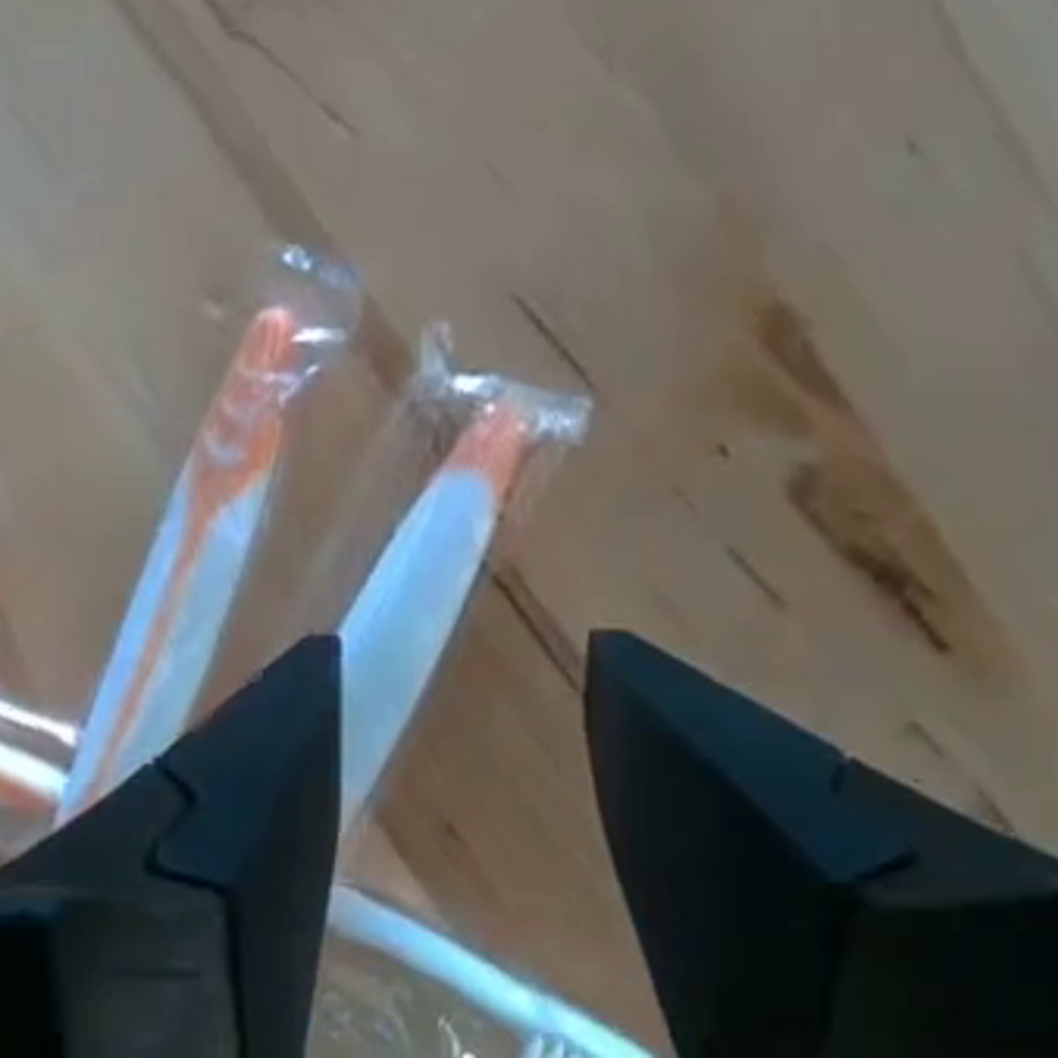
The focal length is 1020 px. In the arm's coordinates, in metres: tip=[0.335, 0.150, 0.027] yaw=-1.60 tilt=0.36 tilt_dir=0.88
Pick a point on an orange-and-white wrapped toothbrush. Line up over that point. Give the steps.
Orange-and-white wrapped toothbrush: at (411, 586)
Spot straight below the gripper: (527, 594)
Gap right in the image ≈ -0.015 m
Gap up in the image ≈ 0.002 m
Image right, in the arm's axes = (cos(yaw), sin(yaw)) = (cos(-1.60), sin(-1.60)) = (-0.029, -1.000)
Image up, in the arm's axes = (-sin(yaw), cos(yaw)) = (1.000, -0.029)
Move = gap right × image right + gap up × image up = -0.015 × (-0.029, -1.000) + 0.002 × (1.000, -0.029) = (0.002, 0.015) m
Goal = tip + move = (0.335, 0.150) + (0.002, 0.015) = (0.337, 0.165) m
Distance to move = √(0.002² + 0.015²) = 0.015 m
Lined up already (within 0.02 m)? 0.015 < 0.02, so yes
